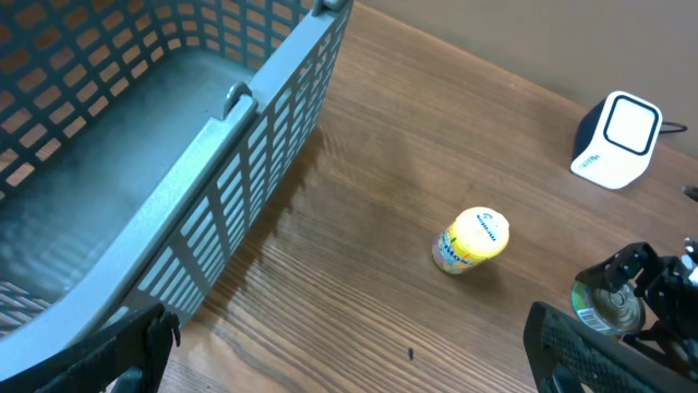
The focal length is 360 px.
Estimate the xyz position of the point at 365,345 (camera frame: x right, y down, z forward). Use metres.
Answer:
(0.018, 0.166, 0.396)

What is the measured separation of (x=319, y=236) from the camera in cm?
44.6

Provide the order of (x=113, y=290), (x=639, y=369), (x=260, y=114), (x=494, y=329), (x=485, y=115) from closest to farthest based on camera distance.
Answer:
(x=639, y=369) < (x=113, y=290) < (x=260, y=114) < (x=494, y=329) < (x=485, y=115)

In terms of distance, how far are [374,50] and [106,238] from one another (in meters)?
0.495

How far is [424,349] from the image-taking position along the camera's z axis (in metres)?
0.404

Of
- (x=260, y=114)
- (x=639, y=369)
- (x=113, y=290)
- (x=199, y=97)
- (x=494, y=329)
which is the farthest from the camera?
(x=199, y=97)

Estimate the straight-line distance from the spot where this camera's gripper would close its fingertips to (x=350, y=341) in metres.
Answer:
0.326

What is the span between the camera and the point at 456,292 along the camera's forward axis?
442 millimetres

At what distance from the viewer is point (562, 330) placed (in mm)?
78

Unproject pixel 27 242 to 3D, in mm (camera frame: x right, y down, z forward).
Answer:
(-333, 47, 361)

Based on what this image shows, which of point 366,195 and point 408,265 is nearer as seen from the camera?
point 408,265

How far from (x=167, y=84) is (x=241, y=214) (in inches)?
11.05

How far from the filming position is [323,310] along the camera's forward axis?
406mm

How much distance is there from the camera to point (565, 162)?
1.887 feet

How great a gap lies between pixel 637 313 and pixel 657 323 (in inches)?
2.35

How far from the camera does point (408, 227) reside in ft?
1.550

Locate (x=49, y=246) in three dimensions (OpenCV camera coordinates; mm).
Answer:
(-313, 51, 364)

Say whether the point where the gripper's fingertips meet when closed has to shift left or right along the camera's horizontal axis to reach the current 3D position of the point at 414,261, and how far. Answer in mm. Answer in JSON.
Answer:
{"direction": "right", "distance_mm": 84}

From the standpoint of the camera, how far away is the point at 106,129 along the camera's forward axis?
426mm

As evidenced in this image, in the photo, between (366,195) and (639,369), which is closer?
(639,369)

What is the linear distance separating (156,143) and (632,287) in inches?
23.07

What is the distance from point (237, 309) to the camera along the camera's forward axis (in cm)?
39.1

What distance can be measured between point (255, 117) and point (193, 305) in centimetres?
22.1

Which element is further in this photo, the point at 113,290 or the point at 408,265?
the point at 408,265

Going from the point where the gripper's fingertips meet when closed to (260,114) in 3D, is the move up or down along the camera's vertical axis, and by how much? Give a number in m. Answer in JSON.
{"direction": "up", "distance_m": 0.075}

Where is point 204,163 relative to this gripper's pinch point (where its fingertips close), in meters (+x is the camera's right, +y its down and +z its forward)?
(-0.061, -0.048, 0.056)
